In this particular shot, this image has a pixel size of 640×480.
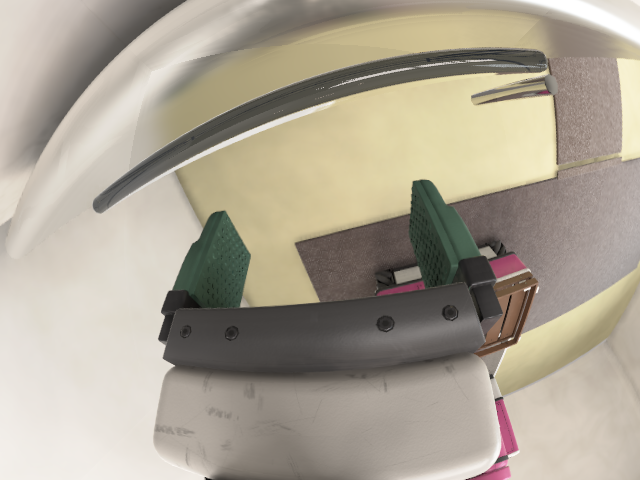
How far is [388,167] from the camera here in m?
0.722

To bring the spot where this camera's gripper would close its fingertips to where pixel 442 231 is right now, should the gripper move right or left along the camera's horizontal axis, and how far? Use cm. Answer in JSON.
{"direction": "right", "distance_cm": 4.5}

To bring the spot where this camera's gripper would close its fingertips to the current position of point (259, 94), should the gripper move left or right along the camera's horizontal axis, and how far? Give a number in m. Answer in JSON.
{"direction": "left", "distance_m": 0.027}

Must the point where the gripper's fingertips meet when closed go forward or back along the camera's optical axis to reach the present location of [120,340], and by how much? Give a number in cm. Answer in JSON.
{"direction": "forward", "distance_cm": 28.9}

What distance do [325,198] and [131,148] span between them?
0.730m

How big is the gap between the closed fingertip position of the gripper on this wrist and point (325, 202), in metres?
0.673

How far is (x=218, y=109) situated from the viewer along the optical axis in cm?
9.0

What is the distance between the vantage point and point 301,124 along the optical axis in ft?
2.208

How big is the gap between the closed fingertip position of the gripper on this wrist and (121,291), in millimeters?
607

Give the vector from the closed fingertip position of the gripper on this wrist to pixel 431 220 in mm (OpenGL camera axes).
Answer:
(43, -2, 40)

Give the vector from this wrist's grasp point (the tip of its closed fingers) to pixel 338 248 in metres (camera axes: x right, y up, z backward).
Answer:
(0.064, -0.039, -0.732)

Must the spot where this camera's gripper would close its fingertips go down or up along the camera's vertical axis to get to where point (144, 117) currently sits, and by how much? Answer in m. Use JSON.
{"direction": "up", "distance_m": 0.022}

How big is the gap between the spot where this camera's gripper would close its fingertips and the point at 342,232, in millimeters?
704

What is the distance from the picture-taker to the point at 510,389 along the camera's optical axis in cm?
157.3

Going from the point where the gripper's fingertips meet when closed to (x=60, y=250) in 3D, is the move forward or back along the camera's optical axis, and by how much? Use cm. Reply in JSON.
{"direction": "forward", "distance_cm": 18.8}

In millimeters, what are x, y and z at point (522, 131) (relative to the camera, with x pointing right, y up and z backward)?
(696, 373, -600)

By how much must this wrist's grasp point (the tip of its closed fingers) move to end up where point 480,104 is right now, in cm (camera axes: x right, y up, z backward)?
(19.5, 15.5, -9.7)

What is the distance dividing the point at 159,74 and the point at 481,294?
10.4 centimetres

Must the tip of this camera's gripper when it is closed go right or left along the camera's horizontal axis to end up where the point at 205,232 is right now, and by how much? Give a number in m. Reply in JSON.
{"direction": "left", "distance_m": 0.056}

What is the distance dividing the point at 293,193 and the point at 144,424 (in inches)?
31.40
